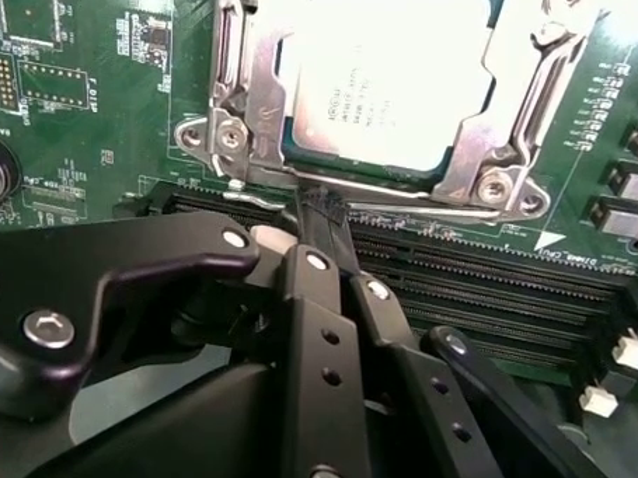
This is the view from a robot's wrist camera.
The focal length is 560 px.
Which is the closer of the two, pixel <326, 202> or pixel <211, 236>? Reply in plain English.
Pixel <211, 236> sits closer.

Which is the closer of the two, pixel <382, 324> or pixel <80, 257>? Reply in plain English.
Pixel <80, 257> sits closer.

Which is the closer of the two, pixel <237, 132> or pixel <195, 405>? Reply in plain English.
Pixel <195, 405> sits closer.

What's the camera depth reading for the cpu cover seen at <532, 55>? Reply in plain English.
The camera is 12.9 centimeters from the cpu cover seen at <532, 55>.

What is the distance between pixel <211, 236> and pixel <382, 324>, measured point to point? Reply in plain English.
The distance is about 3.8 centimeters.

